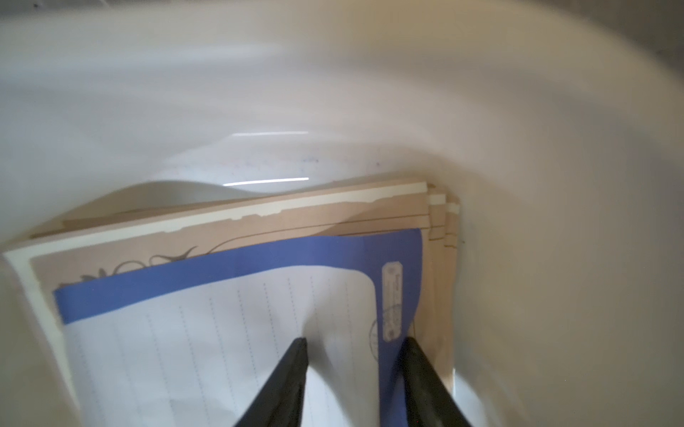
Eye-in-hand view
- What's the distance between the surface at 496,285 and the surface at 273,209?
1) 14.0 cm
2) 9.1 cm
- 2) 9.1 cm
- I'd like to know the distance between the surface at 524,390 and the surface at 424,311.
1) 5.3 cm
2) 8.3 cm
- 1) 5.3 cm
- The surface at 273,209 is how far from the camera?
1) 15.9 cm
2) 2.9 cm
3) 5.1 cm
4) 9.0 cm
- 4) 9.0 cm
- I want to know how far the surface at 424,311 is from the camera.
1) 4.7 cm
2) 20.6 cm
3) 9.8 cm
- 3) 9.8 cm
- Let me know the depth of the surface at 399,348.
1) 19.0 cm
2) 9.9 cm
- 2) 9.9 cm
